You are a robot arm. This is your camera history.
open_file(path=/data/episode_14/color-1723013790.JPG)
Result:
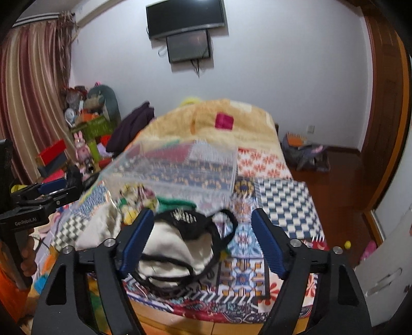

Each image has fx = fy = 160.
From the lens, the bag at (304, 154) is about 1140 mm away.
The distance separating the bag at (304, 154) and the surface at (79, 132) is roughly 1824 mm.
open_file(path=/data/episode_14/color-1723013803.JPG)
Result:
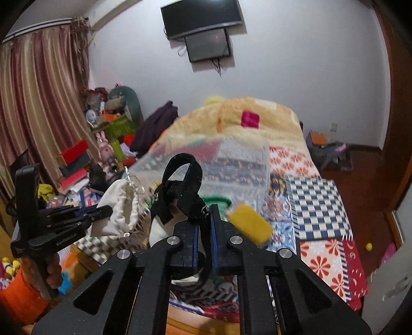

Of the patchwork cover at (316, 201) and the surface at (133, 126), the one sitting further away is the surface at (133, 126).
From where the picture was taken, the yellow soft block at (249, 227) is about 201 mm away.
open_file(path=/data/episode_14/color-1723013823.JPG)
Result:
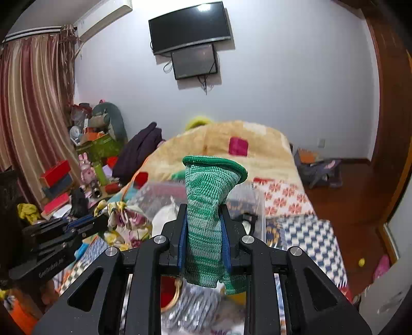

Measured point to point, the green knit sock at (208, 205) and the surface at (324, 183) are 1429 mm apart.
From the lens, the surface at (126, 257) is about 68 mm away.
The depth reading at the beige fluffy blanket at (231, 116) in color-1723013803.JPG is 708 mm.
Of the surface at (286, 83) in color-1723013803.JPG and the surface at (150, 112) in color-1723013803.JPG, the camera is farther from the surface at (150, 112) in color-1723013803.JPG.
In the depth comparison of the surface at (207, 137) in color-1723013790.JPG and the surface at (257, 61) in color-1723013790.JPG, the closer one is the surface at (207, 137) in color-1723013790.JPG.
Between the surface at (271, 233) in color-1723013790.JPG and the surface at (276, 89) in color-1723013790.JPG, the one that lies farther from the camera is the surface at (276, 89) in color-1723013790.JPG.
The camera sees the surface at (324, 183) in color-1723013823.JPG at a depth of 1059 mm.
